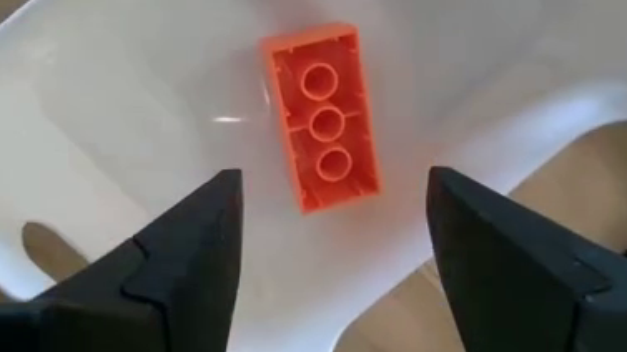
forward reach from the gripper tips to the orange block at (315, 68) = 85 millimeters
